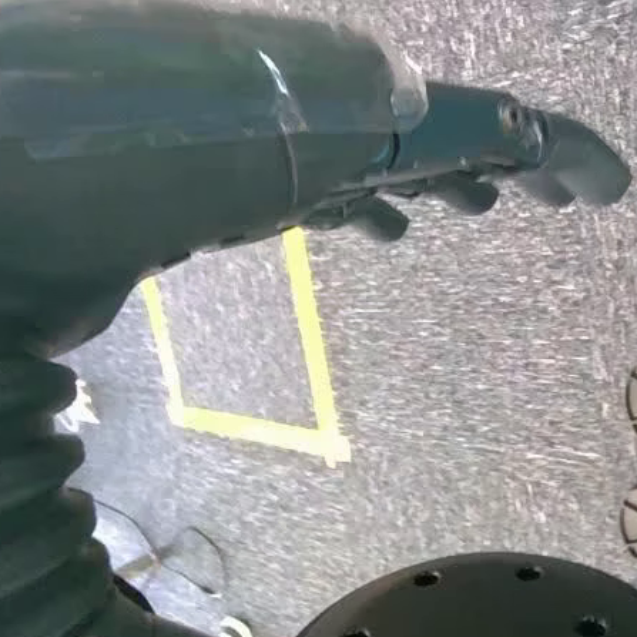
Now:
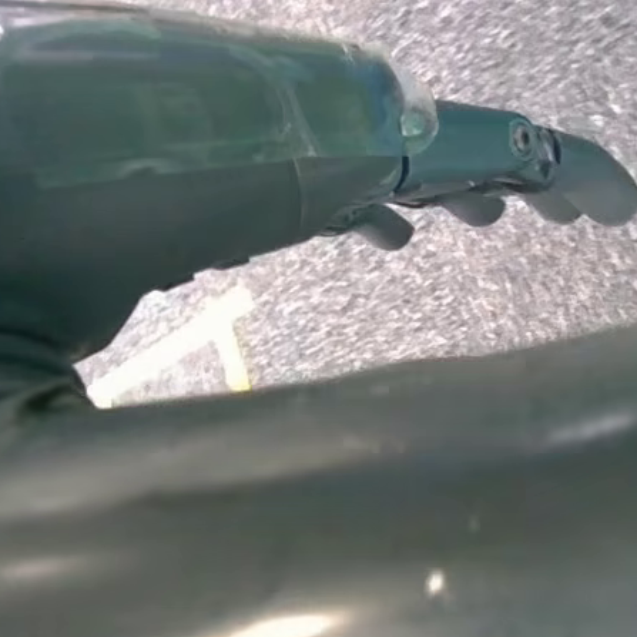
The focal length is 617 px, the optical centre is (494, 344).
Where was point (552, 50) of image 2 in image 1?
out of view
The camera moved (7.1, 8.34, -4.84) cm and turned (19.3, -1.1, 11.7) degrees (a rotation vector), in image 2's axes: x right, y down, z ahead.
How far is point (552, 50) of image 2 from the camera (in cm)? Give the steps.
In image 1: out of view, so can't triangulate
Depth ~ 45.6 cm
